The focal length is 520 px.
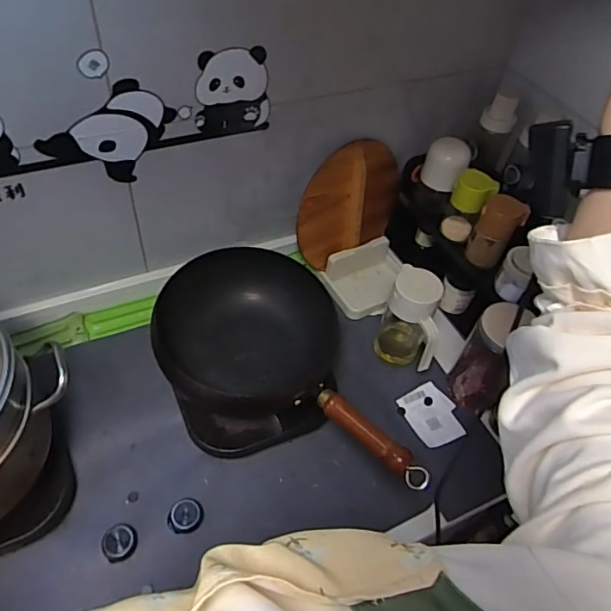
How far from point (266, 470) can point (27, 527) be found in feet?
1.075

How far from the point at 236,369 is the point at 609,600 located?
637 mm

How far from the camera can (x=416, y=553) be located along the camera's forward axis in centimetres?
32.6

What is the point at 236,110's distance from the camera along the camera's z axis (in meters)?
0.800

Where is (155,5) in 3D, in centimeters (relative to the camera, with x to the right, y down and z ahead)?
(-19.0, -37.9, 64.7)

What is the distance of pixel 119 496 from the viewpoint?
75.4 centimetres

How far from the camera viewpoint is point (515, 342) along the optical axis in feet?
1.397

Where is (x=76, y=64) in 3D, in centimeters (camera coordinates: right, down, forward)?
(-29.5, -30.8, 65.4)

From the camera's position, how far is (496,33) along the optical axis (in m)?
0.918

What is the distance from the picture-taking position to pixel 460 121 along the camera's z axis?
103.6 centimetres

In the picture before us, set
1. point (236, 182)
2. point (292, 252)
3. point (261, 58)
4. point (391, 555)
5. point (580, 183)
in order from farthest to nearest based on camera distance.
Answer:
point (292, 252) > point (236, 182) > point (261, 58) > point (580, 183) > point (391, 555)

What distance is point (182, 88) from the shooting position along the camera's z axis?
739 millimetres

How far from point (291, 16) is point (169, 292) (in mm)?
436

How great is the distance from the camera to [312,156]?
0.962m

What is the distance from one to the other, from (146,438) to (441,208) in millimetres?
684

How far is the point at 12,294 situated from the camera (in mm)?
873

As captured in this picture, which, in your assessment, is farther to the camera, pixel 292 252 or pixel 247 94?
pixel 292 252

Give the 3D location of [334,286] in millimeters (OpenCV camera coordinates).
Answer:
(57, -40, 1049)

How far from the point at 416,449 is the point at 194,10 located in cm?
73.0

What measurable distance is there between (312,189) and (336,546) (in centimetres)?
68.1

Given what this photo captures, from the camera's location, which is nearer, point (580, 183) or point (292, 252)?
point (580, 183)

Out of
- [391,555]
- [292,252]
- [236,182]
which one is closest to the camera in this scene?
[391,555]

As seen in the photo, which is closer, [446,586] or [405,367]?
[446,586]
